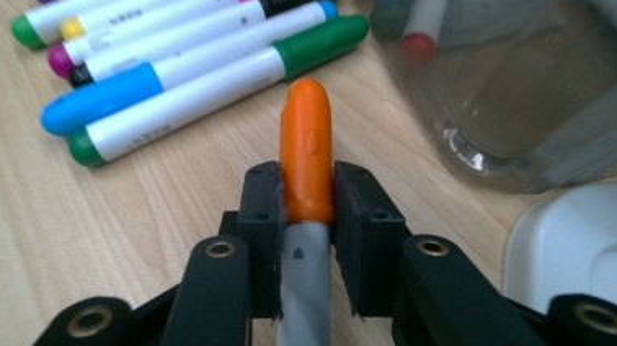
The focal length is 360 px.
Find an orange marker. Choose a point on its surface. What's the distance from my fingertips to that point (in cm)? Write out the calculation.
Where the fingertips would meet: pixel (304, 187), depth ≈ 11.2 cm
Orange marker: pixel (306, 146), depth ≈ 10.1 cm
Forward = object depth - fingertip depth = 10.1 - 11.2 = -1.1 cm
Right of the fingertips ≈ -0.1 cm
Down from the fingertips ≈ -1.2 cm
Straight-line distance = sqrt(forward^2 + right^2 + down^2) = sqrt((-1.1)^2 + (-0.1)^2 + (-1.2)^2) = 1.6 cm
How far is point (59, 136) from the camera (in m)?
0.138
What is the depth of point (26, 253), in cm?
12.3
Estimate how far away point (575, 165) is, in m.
0.104
